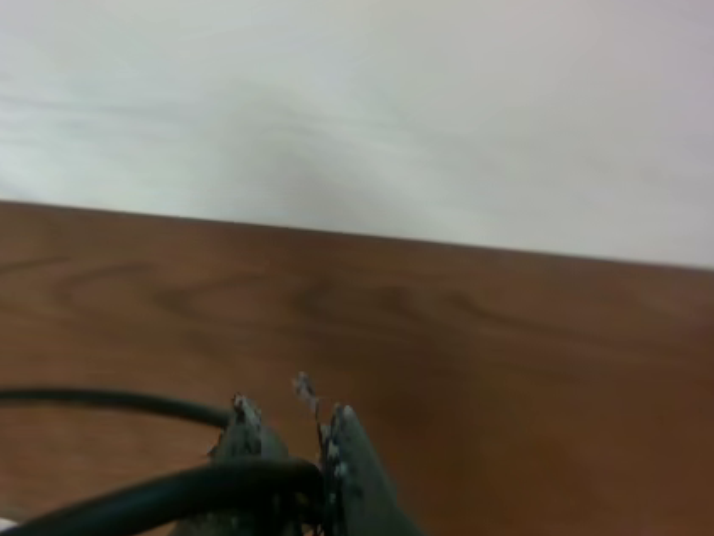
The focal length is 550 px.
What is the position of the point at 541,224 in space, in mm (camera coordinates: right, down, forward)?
(197, -47, 628)

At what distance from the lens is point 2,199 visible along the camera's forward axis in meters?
0.550

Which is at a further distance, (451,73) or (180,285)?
(180,285)

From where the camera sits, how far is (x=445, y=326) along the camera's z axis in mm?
589

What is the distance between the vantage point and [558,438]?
1.791ft

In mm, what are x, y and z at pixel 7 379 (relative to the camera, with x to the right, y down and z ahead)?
(-310, 99, 451)

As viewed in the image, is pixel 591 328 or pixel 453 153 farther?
pixel 591 328

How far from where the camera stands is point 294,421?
494 mm

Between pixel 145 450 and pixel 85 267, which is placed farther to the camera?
pixel 85 267

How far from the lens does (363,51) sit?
1.434 ft

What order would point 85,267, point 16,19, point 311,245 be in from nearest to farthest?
point 16,19 < point 85,267 < point 311,245

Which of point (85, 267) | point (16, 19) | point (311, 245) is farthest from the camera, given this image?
point (311, 245)

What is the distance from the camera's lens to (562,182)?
1.880 feet

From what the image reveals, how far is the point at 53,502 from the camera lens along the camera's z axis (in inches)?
16.03

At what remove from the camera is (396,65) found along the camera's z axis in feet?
1.475

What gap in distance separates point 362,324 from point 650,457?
29.6cm

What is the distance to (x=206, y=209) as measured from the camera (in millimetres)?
580

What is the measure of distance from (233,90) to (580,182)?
350mm

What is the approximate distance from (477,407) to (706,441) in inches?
9.03

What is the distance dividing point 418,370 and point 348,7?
333 mm

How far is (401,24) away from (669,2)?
7.44 inches

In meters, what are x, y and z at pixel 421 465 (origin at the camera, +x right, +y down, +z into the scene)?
(0.055, 0.175, 0.499)

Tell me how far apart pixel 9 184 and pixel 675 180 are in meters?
0.673
